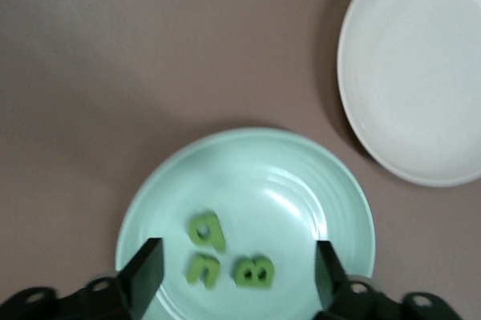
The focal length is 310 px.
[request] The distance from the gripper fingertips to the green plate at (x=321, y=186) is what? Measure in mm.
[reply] 114 mm.
